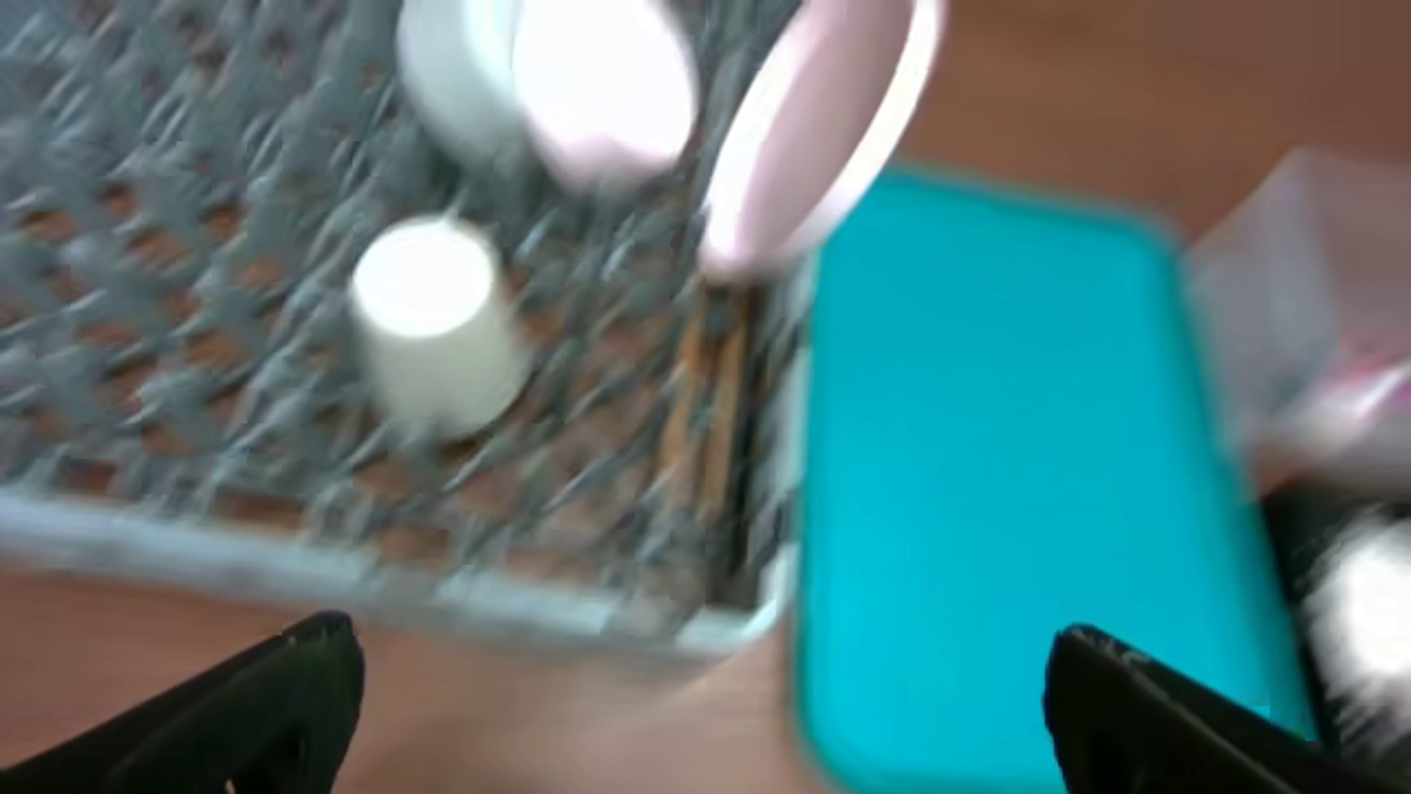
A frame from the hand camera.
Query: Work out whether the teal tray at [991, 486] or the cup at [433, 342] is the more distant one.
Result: teal tray
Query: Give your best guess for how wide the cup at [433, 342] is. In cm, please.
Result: 6.7
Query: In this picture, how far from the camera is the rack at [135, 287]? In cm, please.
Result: 38.2
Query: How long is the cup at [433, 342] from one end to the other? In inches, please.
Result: 4.3
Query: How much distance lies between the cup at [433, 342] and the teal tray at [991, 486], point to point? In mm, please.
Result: 342
